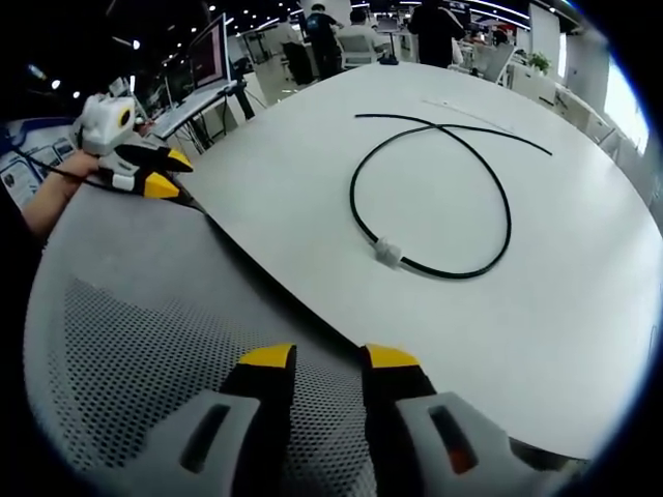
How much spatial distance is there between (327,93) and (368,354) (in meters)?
0.715

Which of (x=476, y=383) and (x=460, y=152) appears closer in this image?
(x=476, y=383)

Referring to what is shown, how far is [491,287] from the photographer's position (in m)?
0.191

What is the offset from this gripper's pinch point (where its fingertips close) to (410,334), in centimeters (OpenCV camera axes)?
(7.1, 1.8, 6.4)

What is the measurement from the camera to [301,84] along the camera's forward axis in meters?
2.902

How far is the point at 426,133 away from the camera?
0.354 m

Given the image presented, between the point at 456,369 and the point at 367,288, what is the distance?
0.126 metres

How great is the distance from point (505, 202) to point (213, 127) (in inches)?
113.14

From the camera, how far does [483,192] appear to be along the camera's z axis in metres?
0.258

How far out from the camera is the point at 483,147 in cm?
31.0

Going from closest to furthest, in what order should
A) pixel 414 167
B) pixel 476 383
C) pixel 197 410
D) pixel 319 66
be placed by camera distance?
pixel 197 410 < pixel 476 383 < pixel 414 167 < pixel 319 66

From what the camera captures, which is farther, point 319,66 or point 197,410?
point 319,66

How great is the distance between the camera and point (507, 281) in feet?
0.620

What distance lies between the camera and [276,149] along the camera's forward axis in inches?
16.12

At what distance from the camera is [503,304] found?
0.178m

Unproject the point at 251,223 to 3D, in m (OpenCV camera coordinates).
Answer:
(-0.120, -0.042, 0.306)

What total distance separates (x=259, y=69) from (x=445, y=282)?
5.802 metres

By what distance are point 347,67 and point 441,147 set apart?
2612 mm

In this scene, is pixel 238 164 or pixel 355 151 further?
pixel 238 164

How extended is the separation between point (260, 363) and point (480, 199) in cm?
31.9

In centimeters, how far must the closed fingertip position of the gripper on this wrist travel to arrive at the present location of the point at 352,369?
7.7

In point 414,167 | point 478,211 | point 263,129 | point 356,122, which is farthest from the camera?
point 263,129

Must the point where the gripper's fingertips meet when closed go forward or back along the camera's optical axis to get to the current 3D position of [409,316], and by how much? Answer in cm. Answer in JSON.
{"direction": "forward", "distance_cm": 7.3}

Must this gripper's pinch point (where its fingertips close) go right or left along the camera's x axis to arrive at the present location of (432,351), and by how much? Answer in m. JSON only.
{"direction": "right", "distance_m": 0.091}

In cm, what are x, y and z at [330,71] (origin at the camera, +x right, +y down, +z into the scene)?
(-2.1, -269.2, 246.9)

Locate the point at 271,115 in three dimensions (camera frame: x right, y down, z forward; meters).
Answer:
(-0.177, -0.399, 0.535)

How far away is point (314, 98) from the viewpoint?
21.70 inches
